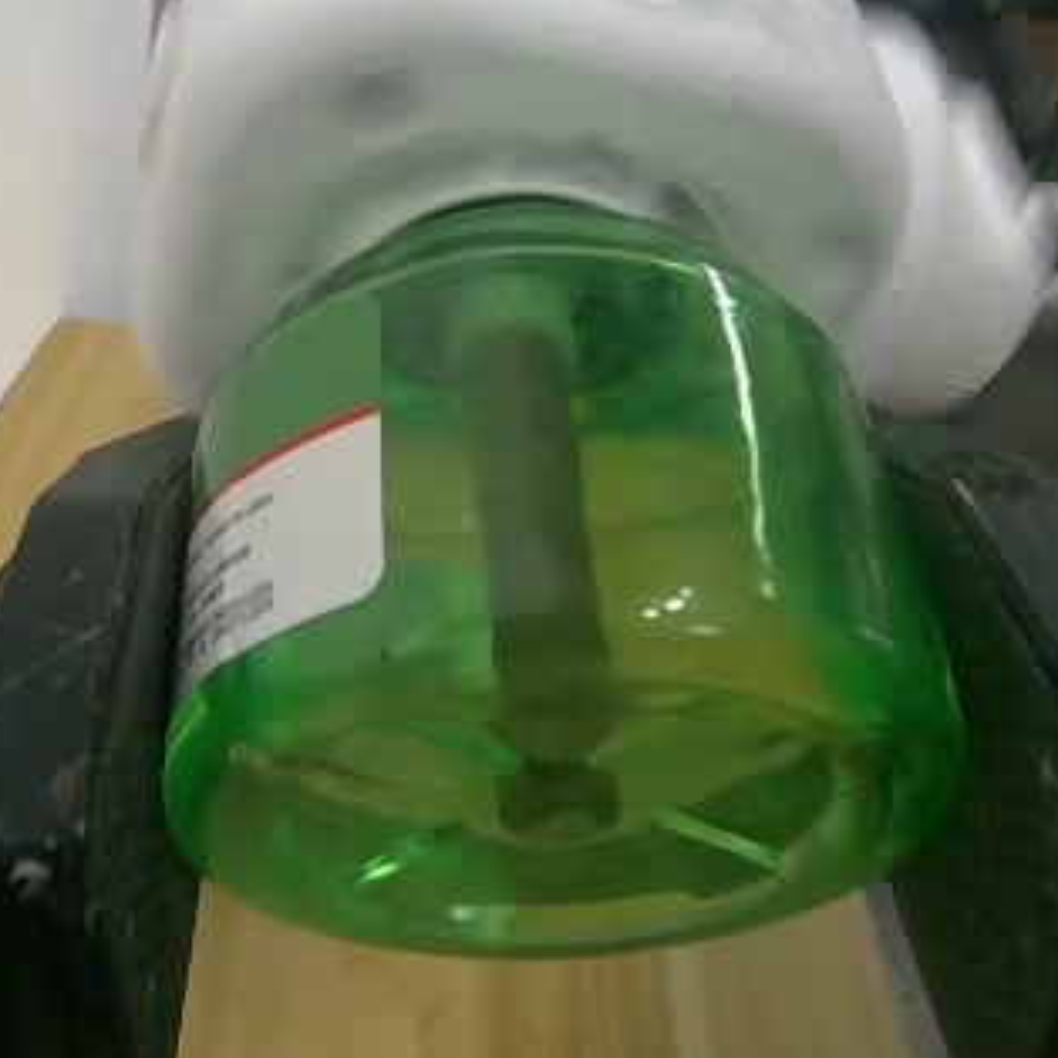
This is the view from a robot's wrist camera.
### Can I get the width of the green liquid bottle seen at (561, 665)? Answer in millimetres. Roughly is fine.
approximately 40mm

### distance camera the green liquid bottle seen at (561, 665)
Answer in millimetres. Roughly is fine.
approximately 60mm

